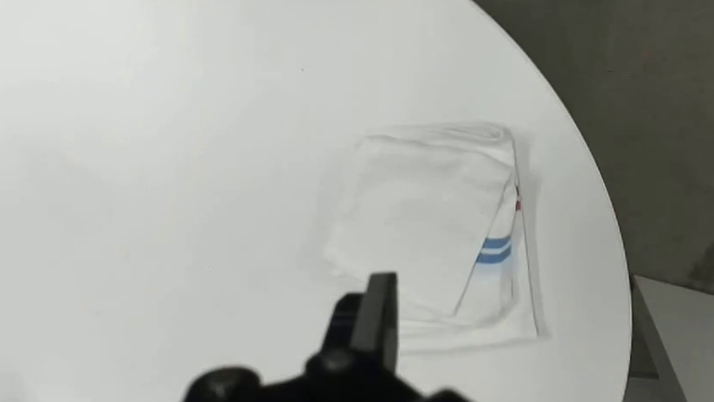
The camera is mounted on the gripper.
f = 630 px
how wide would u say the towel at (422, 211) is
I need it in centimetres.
21.5 cm

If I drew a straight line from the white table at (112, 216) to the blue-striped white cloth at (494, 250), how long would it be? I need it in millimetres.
414 mm

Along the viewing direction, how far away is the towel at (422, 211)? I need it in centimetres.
62.7 cm

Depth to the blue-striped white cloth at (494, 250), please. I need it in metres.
0.634 m

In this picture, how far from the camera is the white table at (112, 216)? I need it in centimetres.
68.5 cm

